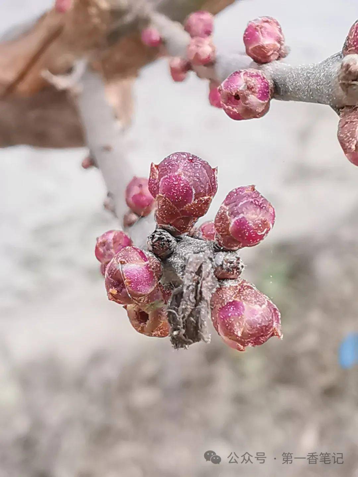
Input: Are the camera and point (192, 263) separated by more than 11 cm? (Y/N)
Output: N
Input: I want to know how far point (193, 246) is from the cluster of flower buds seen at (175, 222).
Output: approx. 0.2 cm
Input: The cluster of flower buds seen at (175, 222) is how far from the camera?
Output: approx. 5.7 cm
